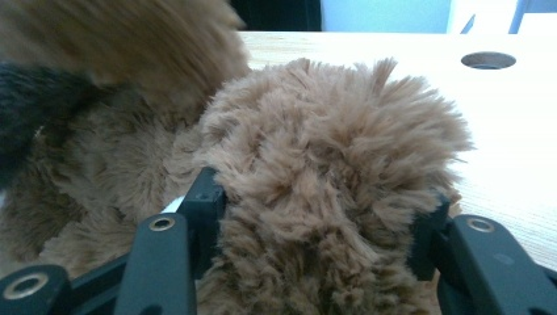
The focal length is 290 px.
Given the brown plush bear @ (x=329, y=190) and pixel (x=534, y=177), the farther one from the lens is pixel (x=534, y=177).
